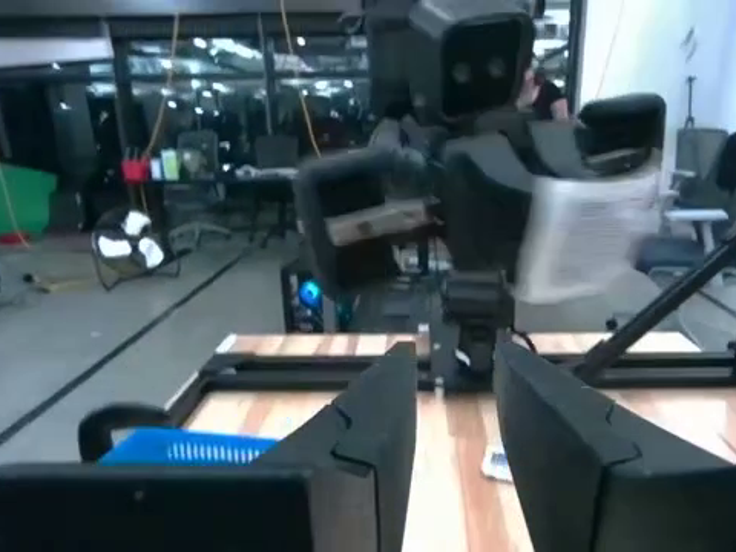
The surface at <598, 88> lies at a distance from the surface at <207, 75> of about 11.3 feet.
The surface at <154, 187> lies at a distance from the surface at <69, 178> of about 3.8 feet.
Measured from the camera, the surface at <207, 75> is 15.1 feet away.
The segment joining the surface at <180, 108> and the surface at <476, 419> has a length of 15.7 feet.
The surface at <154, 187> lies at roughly 14.3 feet from the camera.
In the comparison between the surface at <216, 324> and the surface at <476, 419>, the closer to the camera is the surface at <476, 419>.
